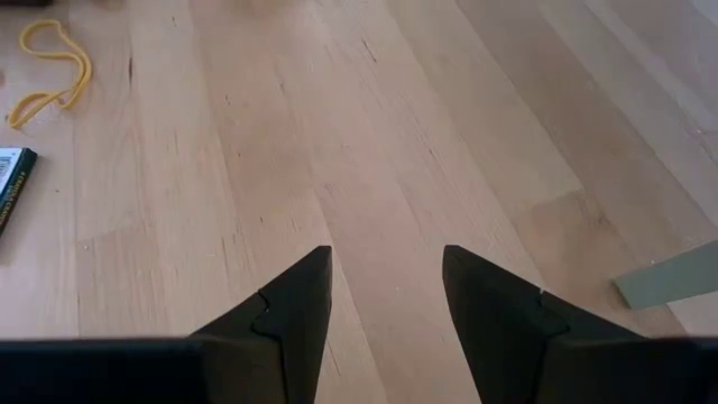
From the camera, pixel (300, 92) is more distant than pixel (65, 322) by 0.05 m.
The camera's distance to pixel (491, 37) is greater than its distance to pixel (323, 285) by 0.16 m.
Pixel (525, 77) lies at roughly 0.23 m from the camera.
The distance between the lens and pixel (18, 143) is 0.24 m.
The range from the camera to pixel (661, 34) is 0.24 m.
